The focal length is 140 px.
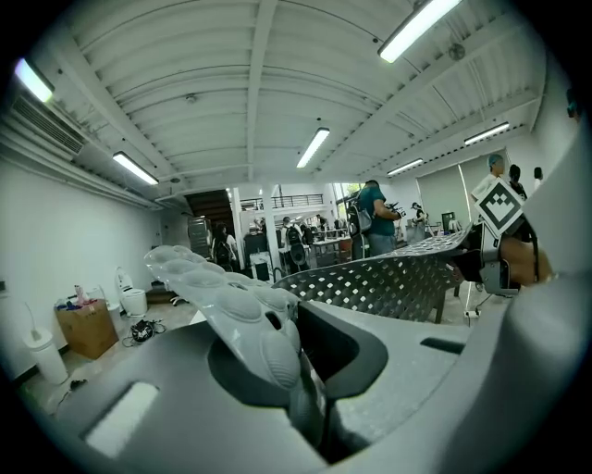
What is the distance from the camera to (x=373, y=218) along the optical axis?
1.281m

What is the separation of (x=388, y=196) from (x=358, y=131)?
11.921ft

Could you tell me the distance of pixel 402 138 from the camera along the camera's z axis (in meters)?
2.257

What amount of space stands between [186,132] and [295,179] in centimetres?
284.7

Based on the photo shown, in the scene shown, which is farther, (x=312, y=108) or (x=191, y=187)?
(x=191, y=187)

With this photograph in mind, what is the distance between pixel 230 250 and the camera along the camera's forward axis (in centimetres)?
256.4

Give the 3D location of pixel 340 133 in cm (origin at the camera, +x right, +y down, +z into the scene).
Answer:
(86.6, -191.9, 222.0)

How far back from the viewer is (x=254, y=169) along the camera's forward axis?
323.3 cm

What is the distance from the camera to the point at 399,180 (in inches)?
173.57

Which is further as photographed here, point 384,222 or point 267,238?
point 267,238

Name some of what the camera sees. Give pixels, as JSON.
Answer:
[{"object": "mat", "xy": [397, 283]}]

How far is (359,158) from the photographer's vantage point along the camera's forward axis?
10.793ft

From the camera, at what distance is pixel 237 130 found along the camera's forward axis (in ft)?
5.856

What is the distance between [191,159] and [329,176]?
3.672 m

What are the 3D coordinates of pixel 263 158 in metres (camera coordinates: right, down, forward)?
(-0.693, -1.687, 2.801)

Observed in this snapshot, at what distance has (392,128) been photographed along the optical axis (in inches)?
77.61

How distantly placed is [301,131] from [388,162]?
307.7 cm

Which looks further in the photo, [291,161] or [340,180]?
[340,180]
